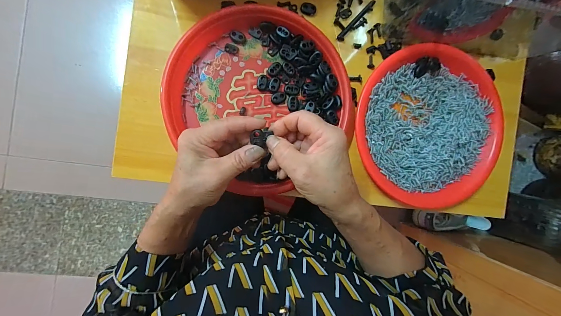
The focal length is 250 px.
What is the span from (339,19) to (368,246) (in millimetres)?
306

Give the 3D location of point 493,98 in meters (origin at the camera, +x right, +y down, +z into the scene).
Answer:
(0.320, -0.089, 0.374)

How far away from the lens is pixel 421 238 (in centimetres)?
81.4

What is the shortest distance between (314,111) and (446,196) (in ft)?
0.77

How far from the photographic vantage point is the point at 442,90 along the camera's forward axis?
1.216 ft

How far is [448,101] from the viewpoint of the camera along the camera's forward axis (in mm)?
369

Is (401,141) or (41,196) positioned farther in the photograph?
(41,196)

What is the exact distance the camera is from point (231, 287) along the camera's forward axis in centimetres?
22.2

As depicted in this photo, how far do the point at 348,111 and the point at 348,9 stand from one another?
0.496 feet

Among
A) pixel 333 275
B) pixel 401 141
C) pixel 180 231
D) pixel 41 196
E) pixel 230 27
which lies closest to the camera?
pixel 333 275

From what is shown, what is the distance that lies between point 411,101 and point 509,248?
0.85m

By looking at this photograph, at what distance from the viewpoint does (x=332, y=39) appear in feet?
1.16

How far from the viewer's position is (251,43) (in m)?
0.34

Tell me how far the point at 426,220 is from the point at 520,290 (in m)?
0.31

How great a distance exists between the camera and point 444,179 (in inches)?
14.54

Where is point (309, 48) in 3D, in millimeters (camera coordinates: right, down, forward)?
(39, -147, 332)

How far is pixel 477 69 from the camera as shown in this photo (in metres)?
0.37

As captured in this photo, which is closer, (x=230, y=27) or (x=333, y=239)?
(x=230, y=27)

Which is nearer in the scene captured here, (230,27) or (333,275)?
(333,275)

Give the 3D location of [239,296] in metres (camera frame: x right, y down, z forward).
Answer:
(-0.036, 0.122, 0.218)

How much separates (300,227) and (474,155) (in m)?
0.28

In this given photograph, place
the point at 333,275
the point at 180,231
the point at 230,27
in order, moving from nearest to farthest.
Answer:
the point at 333,275 → the point at 180,231 → the point at 230,27

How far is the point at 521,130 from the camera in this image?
0.93 m
